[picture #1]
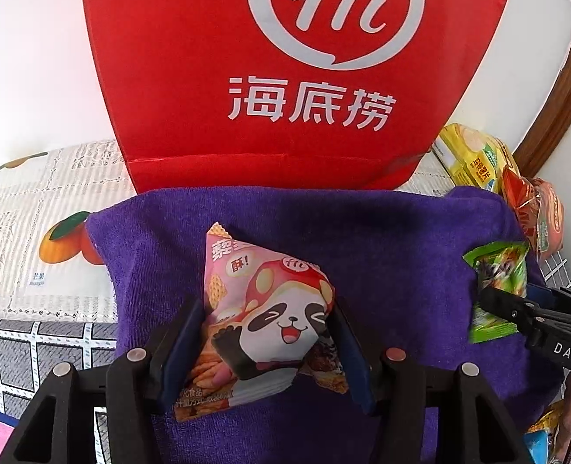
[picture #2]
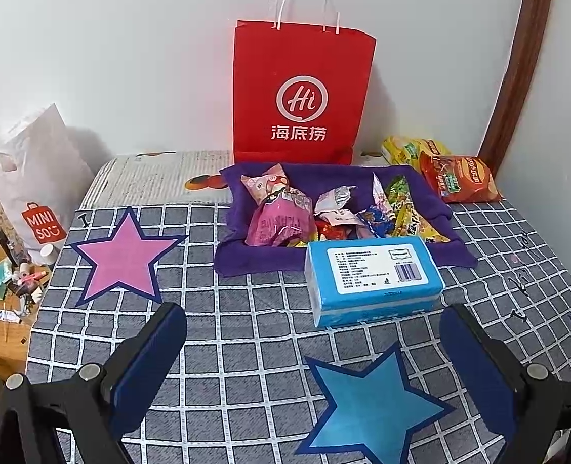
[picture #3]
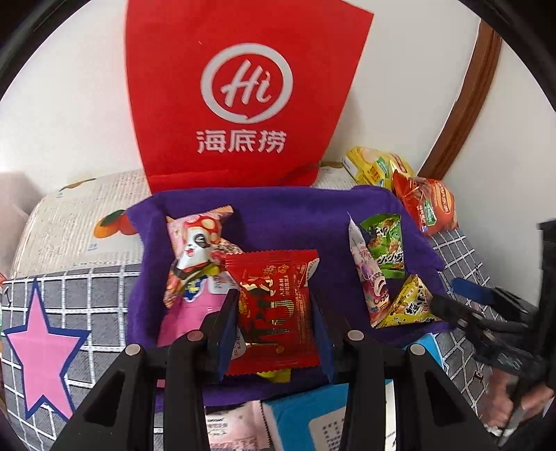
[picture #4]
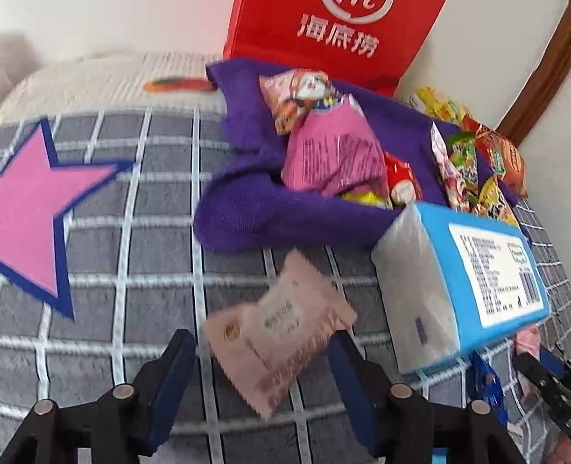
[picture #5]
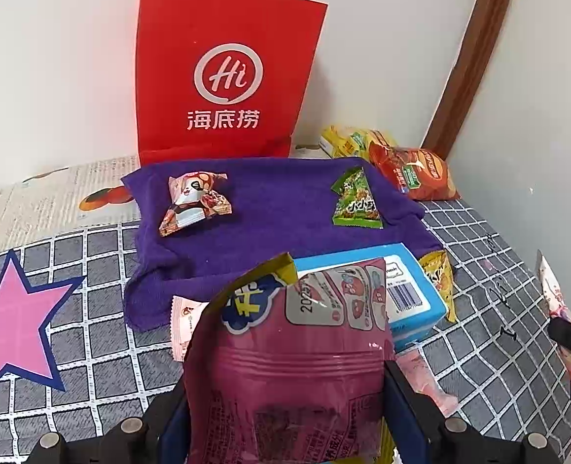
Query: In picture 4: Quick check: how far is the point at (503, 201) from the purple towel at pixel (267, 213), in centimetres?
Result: 25.3cm
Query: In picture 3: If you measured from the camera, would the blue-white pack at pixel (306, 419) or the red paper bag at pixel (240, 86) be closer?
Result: I'd say the blue-white pack.
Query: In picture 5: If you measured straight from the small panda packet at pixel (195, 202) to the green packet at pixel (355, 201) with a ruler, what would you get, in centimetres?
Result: Around 20.2cm.
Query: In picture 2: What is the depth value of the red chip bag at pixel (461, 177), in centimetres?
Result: Approximately 54.7cm.
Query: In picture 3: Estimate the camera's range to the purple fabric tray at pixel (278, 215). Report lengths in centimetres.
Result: 25.8cm or so.
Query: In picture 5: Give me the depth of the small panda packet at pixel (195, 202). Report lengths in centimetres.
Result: I'd estimate 30.1cm.
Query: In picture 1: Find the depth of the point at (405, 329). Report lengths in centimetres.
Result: Somewhere near 16.2cm.
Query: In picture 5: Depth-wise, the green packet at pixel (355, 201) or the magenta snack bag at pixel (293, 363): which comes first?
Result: Going with the magenta snack bag.
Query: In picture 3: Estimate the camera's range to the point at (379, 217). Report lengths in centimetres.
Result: Somewhere near 24.6cm.
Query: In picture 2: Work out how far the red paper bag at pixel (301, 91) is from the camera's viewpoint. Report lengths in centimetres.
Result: Depth: 46.8cm.
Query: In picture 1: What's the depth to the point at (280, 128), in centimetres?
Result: I'd say 14.6cm.
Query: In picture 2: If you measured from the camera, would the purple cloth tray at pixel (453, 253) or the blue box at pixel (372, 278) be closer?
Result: The blue box is nearer the lens.
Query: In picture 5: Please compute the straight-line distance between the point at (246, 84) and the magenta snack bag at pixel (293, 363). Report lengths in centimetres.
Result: Straight line: 35.9cm.
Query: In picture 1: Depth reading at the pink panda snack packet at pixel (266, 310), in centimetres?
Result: I'd say 9.4cm.
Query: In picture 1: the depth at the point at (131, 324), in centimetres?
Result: That's 10.5cm.
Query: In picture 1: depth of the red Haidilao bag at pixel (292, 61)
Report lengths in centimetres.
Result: It's 11.0cm away.
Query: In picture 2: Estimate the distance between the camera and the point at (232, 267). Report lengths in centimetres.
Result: Roughly 39.5cm.
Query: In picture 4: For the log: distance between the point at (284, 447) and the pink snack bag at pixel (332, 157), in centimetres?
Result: The distance is about 16.4cm.
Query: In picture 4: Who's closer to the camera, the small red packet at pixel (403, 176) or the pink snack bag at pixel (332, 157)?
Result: The pink snack bag is the nearer one.
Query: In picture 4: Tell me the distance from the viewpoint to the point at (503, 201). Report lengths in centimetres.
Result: The camera is 23.6cm from the point at (503, 201).
